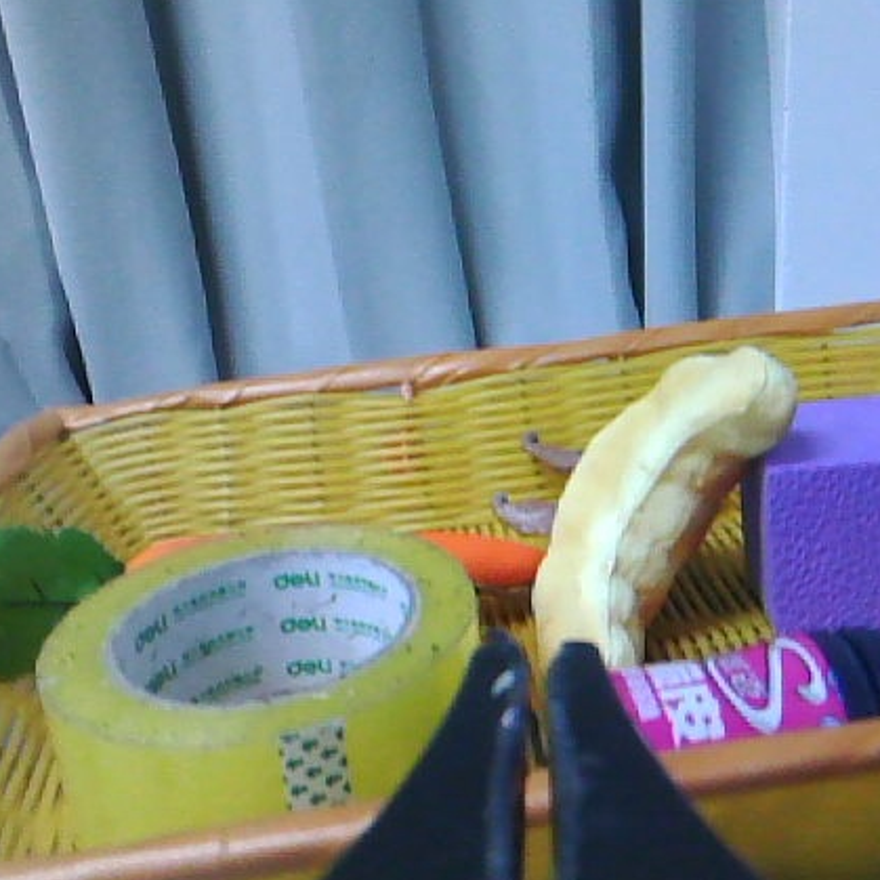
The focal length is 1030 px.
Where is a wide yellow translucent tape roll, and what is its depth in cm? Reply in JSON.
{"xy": [274, 668], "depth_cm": 32.4}
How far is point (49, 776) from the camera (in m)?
0.296
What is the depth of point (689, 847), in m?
0.073
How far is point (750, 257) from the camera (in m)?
0.652
